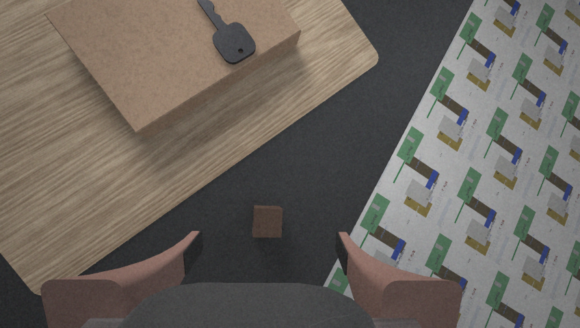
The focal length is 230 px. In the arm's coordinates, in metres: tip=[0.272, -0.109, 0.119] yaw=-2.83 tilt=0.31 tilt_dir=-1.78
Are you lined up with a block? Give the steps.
Block: pixel (267, 221)
Where the gripper would land: (265, 229)
Gap right in the picture ≈ 0.001 m
Gap up in the picture ≈ 0.006 m
Picture right, in the arm's axes = (cos(yaw), sin(yaw)) = (cos(-2.83), sin(-2.83)) = (-0.952, -0.307)
Picture up, in the arm's axes = (-sin(yaw), cos(yaw)) = (0.307, -0.952)
Move = gap right × picture right + gap up × picture up = 0.001 × (-0.952, -0.307) + 0.006 × (0.307, -0.952) = (0.001, -0.006) m
New position = tip + move = (0.272, -0.109) + (0.001, -0.006) = (0.273, -0.115) m
Distance to move = √(0.001² + (-0.006)²) = 0.006 m
Lined up (within 0.02 m)? 0.006 < 0.02, so yes
